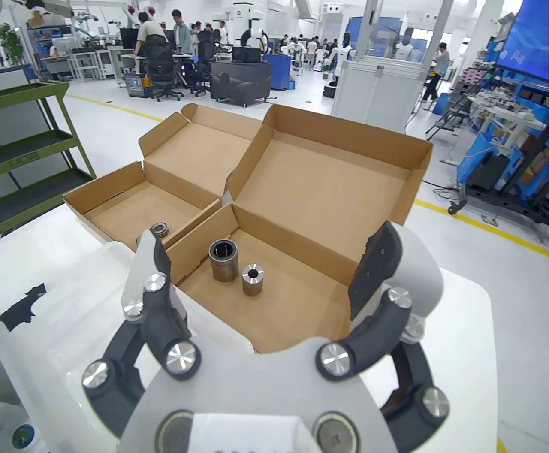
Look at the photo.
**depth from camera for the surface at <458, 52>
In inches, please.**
127.8 in

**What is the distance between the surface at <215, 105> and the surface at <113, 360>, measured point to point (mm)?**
3458 mm

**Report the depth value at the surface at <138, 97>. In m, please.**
3.183 m

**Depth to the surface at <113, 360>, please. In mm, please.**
65 mm

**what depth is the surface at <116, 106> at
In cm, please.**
283.3 cm

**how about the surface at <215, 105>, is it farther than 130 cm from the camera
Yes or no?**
Yes

